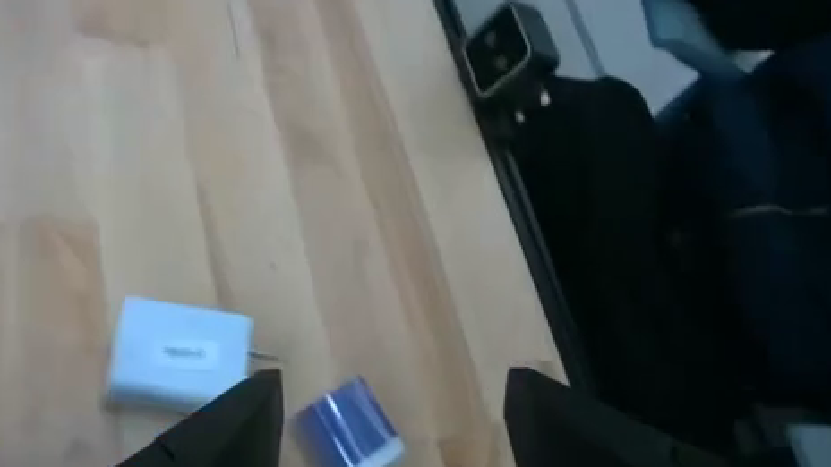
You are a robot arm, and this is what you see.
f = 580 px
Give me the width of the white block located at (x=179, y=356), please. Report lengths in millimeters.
47
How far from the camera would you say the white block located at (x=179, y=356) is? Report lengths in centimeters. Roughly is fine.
20
